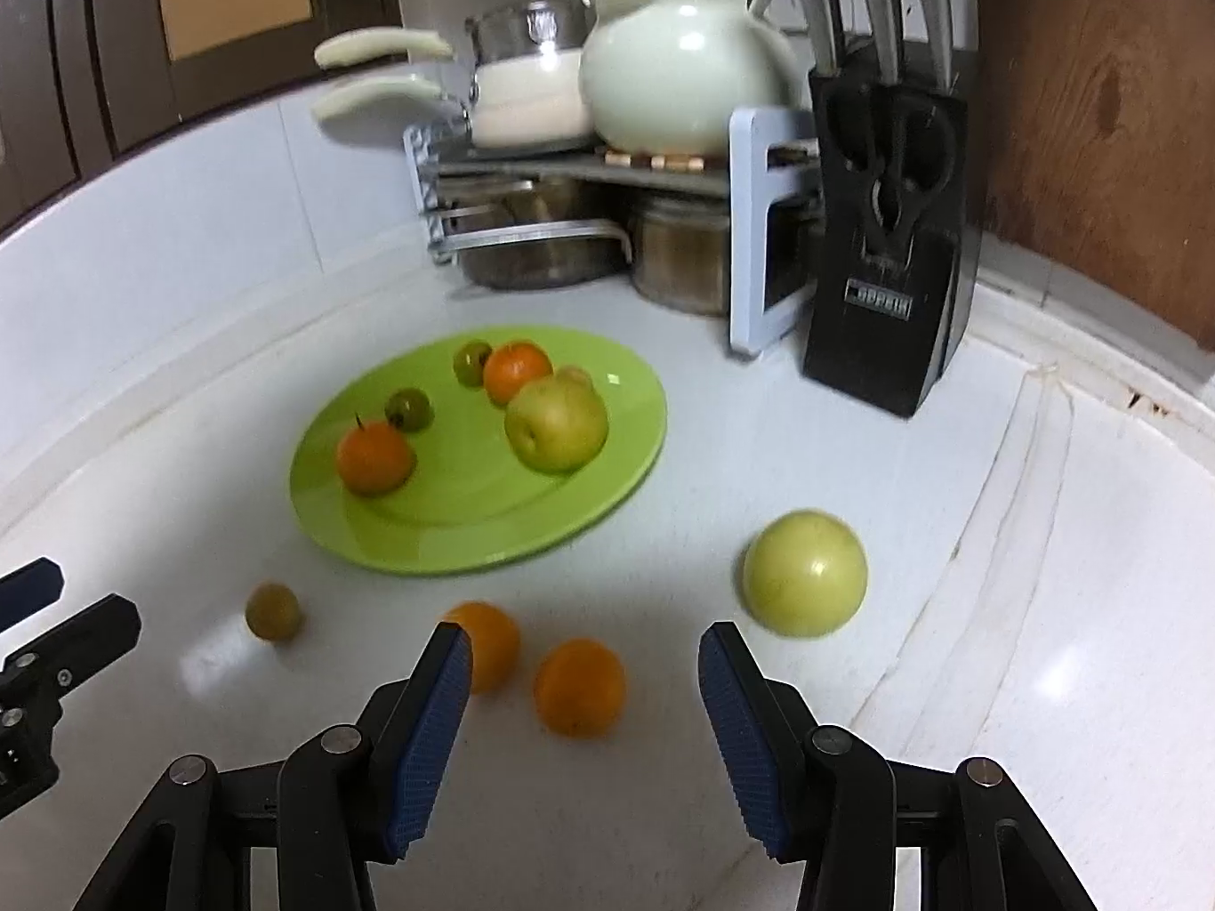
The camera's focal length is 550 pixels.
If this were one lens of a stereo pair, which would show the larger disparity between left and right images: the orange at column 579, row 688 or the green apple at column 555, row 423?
the orange

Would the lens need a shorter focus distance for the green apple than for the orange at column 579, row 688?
no

